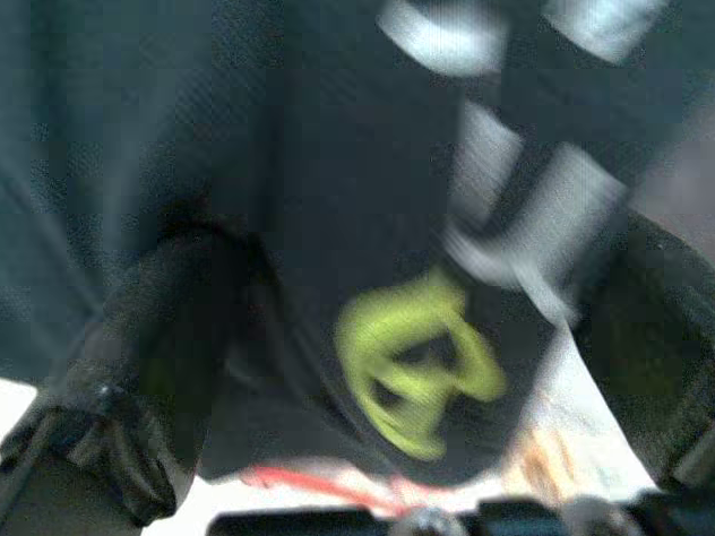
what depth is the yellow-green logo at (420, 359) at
8.6 centimetres.
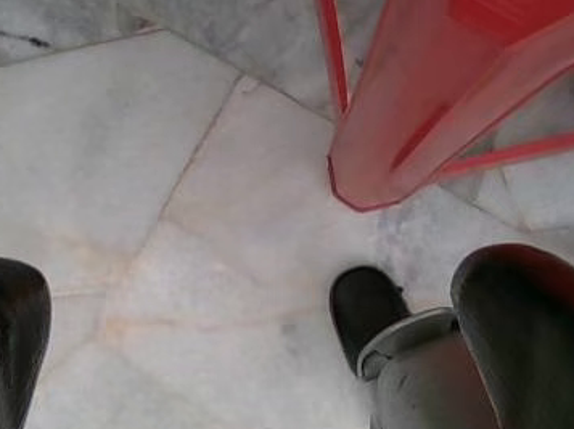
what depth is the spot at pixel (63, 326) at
64.8 centimetres.
